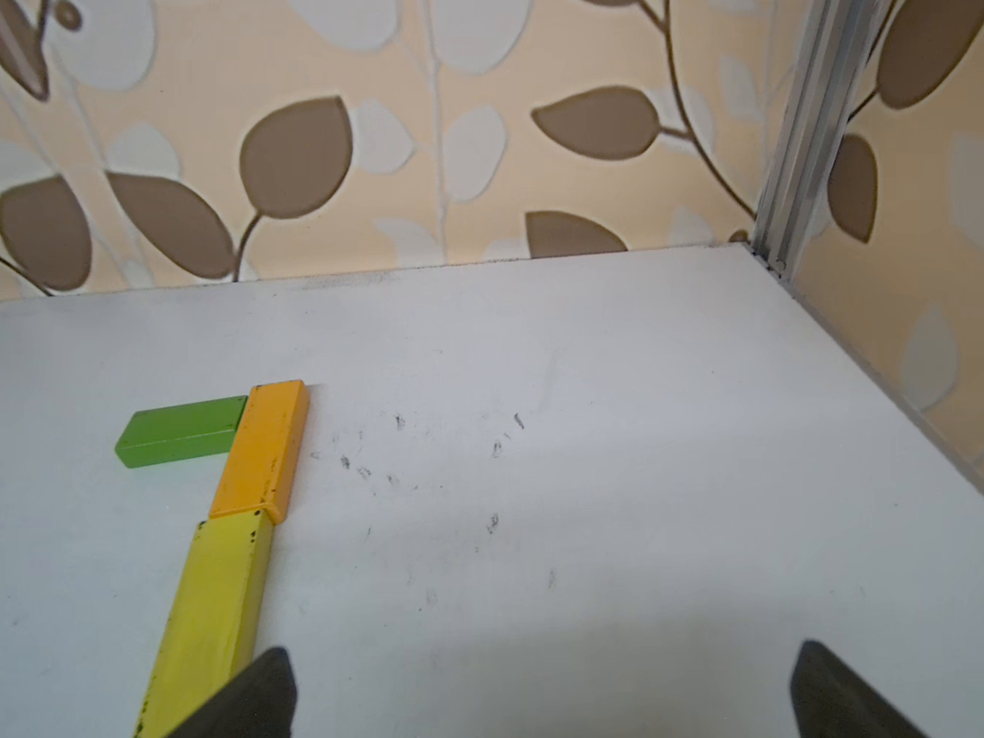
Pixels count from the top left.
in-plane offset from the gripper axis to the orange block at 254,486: Left by 0.14 m / down by 0.06 m
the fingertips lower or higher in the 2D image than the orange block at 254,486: Lower
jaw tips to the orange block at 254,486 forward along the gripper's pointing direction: 0.13 m
